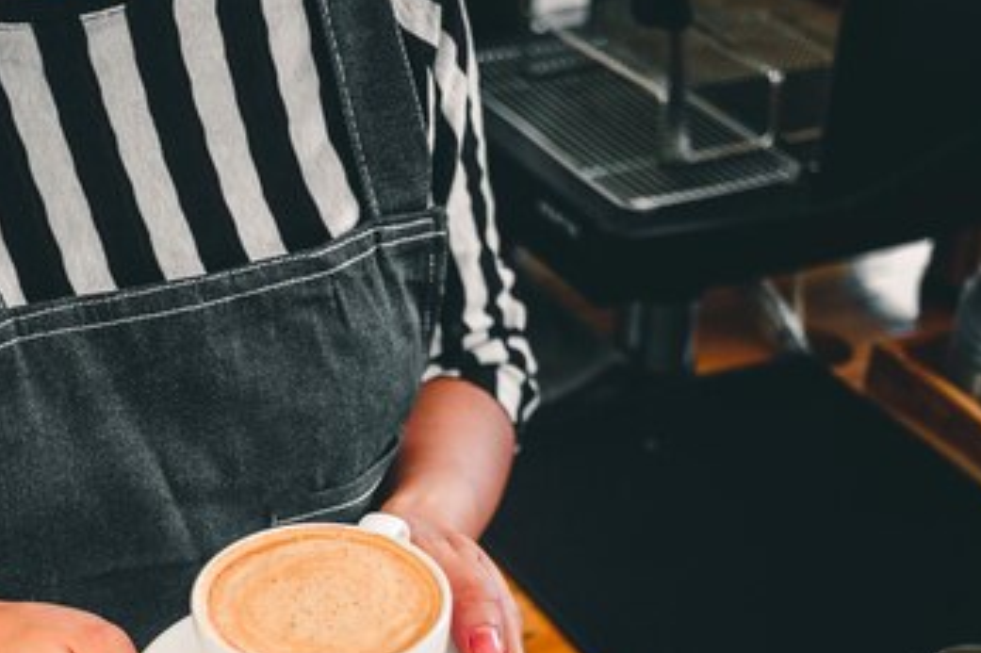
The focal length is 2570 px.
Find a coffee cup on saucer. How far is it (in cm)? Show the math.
Location: (323, 634)
Edges: (202, 651), (450, 614)
Apparent size = √((450 - 202)² + (651 - 614)²) = 251 px
Real size ≈ 10.5 cm
Distance = focal length × real size / apparent size = 2570 × 10.5 / 251 = 107.5 cm
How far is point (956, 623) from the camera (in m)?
1.42
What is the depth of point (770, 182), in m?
1.59
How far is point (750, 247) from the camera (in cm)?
157.4
